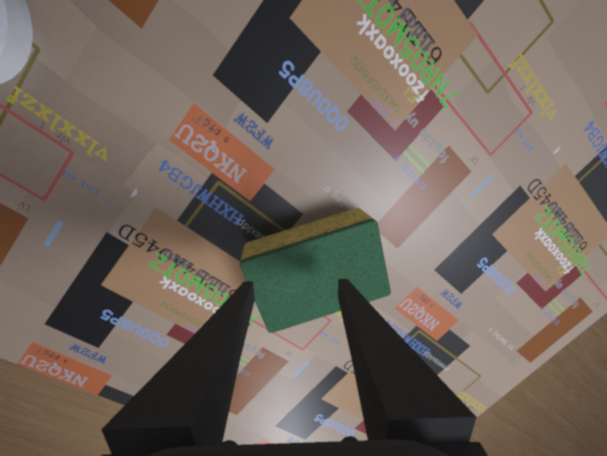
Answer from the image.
camera range to the sponge at (314, 268) (millimeters): 204
depth order the surface at (128, 60) vs the surface at (483, 367) - farther: surface at (483, 367)
the surface at (397, 3)/the surface at (518, 174) closer to camera: surface at (397, 3)
farther from camera (the surface at (279, 22) vs the surface at (464, 102)): surface at (464, 102)
sensor-to-surface at (241, 42) distance (millimeters): 183
